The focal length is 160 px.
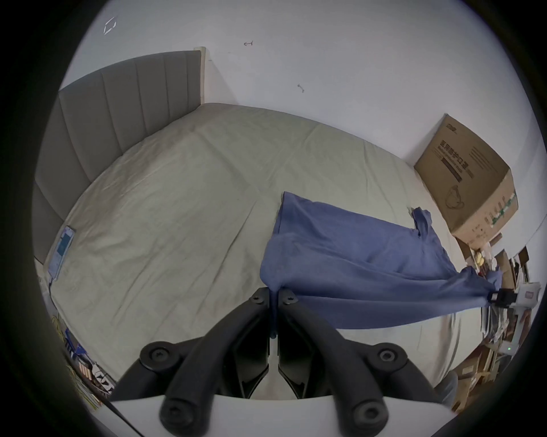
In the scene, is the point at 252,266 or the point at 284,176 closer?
the point at 252,266

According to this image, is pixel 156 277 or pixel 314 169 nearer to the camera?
pixel 156 277

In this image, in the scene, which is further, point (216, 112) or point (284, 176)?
point (216, 112)

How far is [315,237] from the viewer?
304mm

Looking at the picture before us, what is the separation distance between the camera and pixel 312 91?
690 mm

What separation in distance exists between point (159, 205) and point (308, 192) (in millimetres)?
353

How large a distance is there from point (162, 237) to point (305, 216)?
0.28 meters

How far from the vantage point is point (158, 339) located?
0.509 ft

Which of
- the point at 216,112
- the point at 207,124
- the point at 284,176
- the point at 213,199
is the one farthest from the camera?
the point at 216,112

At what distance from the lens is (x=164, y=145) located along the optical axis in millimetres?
436

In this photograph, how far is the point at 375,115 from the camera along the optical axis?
694 mm

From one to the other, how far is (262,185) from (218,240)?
0.17 metres

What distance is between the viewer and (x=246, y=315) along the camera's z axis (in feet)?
0.24

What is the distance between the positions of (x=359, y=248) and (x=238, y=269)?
242mm

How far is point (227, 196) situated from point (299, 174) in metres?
0.21

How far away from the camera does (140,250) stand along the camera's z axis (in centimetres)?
23.1

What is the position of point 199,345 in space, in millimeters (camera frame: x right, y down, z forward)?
(-30, 51, 48)

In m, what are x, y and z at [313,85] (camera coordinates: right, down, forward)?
(0.212, -0.723, 0.660)

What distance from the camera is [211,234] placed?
11.08 inches

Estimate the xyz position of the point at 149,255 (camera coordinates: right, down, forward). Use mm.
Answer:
(-224, 66, 230)

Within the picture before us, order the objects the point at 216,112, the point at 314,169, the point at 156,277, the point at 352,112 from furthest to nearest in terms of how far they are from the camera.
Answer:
the point at 352,112
the point at 216,112
the point at 314,169
the point at 156,277

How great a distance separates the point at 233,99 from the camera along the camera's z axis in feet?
2.58

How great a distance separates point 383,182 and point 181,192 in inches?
26.31
